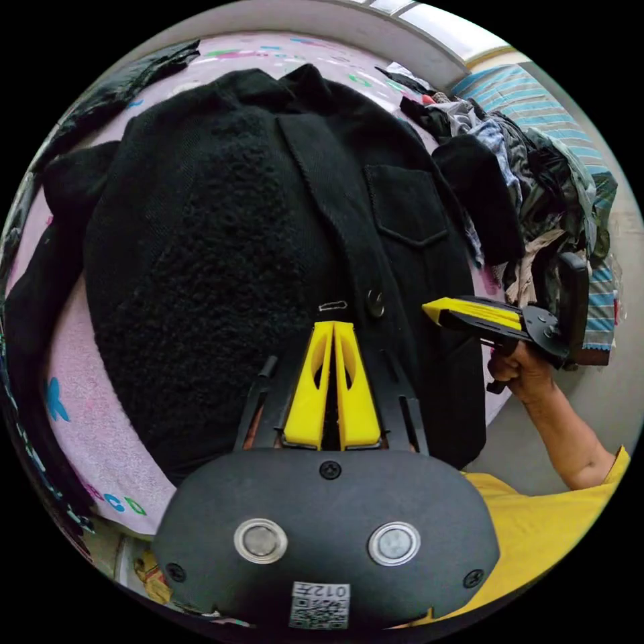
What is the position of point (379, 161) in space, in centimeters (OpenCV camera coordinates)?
(7.3, -21.9, 18.6)

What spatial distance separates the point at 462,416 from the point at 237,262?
386 mm

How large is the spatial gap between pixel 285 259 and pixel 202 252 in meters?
0.071

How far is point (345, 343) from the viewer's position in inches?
4.20

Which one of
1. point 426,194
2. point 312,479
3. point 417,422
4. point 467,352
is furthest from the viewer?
point 467,352

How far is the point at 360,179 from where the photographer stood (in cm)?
18.7

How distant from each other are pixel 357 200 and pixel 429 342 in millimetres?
190

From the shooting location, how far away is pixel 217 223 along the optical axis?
0.429ft

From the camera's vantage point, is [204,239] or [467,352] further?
[467,352]

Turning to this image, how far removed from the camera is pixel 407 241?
19.9 centimetres

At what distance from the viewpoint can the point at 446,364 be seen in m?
0.228

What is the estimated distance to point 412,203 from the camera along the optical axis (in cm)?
19.3

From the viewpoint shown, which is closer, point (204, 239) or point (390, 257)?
point (204, 239)

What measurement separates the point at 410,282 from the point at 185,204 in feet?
0.810

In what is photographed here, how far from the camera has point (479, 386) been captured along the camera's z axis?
0.262 m

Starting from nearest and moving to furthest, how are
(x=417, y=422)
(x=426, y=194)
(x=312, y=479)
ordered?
(x=312, y=479) → (x=417, y=422) → (x=426, y=194)

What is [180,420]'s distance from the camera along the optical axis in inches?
4.88

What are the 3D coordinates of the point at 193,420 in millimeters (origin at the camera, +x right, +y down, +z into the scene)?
(-116, 84, 130)

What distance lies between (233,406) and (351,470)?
0.134m

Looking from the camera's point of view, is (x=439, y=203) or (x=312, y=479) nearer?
(x=312, y=479)

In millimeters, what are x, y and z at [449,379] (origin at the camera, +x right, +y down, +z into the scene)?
(180, 76, 230)

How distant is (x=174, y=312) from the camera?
0.400 ft

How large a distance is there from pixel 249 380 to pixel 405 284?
19.2 cm
